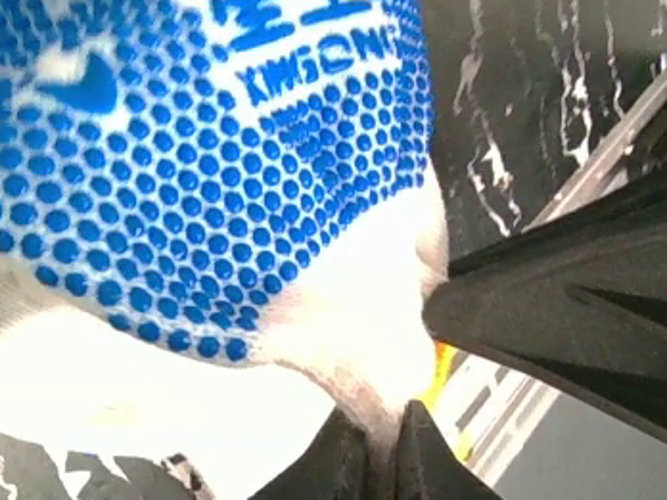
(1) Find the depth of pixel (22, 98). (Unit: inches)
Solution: 5.0 in
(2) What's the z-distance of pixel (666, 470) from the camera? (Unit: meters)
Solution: 0.502 m
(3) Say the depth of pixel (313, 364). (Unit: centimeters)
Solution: 12.9 cm
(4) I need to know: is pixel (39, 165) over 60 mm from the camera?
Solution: yes
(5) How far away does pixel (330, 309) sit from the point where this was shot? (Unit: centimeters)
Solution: 13.9 cm
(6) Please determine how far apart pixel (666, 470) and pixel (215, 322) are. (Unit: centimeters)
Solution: 47.1 cm
